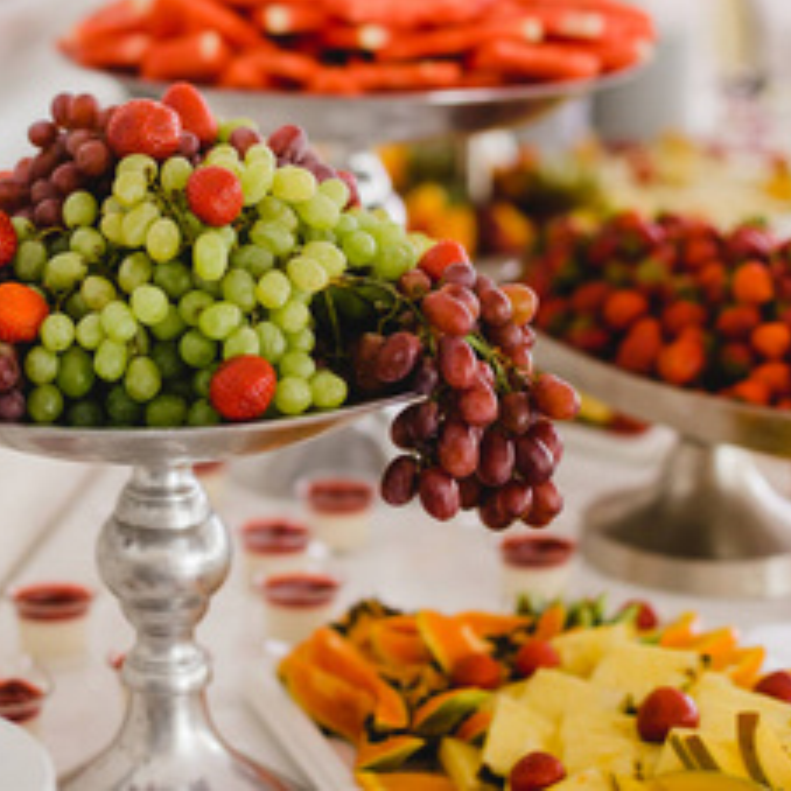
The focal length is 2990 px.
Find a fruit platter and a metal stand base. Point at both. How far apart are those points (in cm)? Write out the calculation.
Fruit platter: pixel (369, 26), depth ~ 207.6 cm
Metal stand base: pixel (708, 530), depth ~ 197.0 cm
Gap in the image plane ~ 40.5 cm
Depth gap = 207.6 - 197.0 = 10.6 cm
Distance = sqrt(gap in the image plane**2 + depth gap**2) = sqrt(40.5**2 + 10.6**2) = 41.9 cm
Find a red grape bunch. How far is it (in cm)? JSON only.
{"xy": [470, 397], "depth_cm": 146.9}
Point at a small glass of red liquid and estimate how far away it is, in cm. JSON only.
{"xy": [5, 691], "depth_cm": 172.9}
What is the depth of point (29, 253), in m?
1.51
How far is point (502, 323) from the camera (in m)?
1.51
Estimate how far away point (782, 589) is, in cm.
194.9
